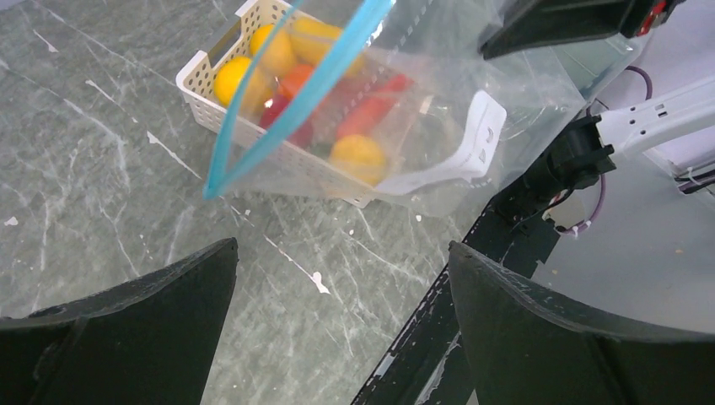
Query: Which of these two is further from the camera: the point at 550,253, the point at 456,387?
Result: The point at 550,253
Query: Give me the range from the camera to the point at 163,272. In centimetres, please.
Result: 10.5cm
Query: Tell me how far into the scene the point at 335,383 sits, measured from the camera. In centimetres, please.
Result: 43.3cm
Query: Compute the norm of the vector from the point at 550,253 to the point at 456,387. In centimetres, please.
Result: 26.4cm
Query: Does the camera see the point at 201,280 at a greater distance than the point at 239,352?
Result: No
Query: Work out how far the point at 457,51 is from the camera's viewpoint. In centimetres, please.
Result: 22.1cm
